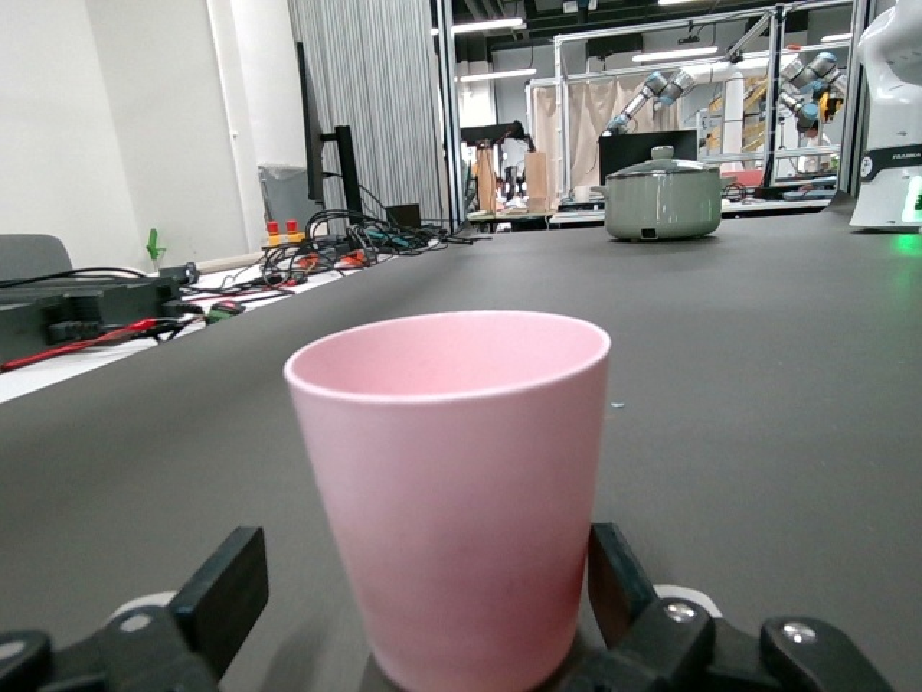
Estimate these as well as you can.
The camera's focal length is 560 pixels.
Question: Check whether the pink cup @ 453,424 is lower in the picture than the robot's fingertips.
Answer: No.

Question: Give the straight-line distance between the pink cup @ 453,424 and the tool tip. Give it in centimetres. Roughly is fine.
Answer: I'd put it at 8 cm.

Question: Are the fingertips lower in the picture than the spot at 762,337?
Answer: Yes.

